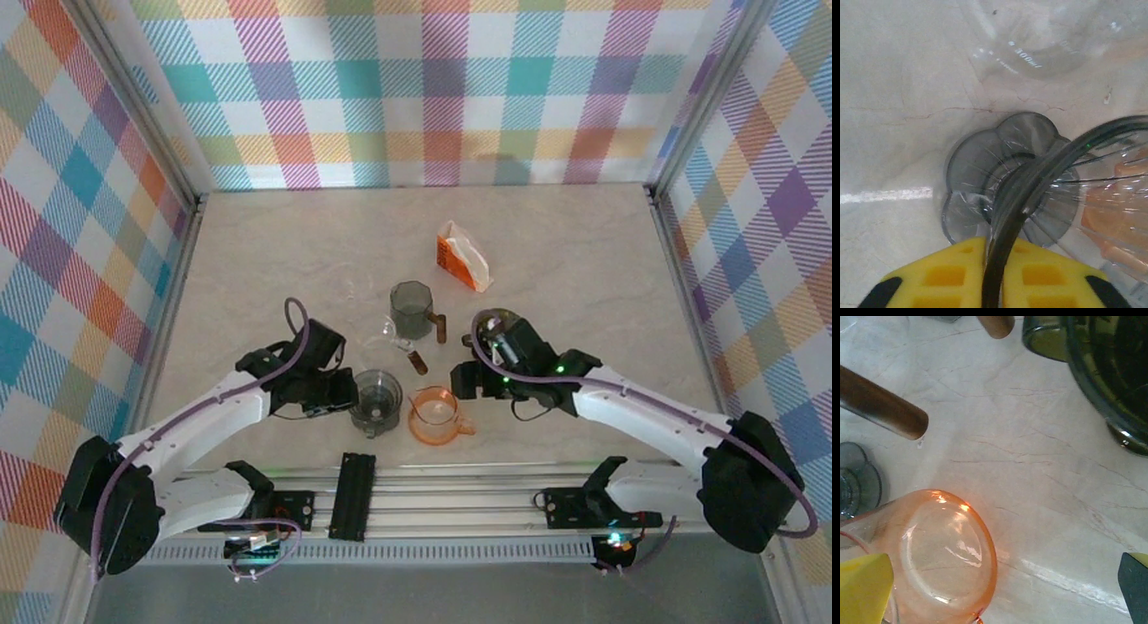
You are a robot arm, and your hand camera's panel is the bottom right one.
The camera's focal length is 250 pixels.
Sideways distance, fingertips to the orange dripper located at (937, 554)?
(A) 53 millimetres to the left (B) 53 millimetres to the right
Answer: (A)
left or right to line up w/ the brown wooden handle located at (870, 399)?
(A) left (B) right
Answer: (A)
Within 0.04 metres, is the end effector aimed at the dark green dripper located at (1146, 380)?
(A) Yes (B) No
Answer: (B)
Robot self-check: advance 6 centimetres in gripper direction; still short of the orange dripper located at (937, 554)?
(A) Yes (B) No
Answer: (A)
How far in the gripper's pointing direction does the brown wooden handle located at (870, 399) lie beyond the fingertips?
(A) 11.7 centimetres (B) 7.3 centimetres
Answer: (B)
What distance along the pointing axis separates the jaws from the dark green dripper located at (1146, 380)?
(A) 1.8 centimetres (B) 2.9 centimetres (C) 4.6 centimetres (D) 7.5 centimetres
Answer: (D)
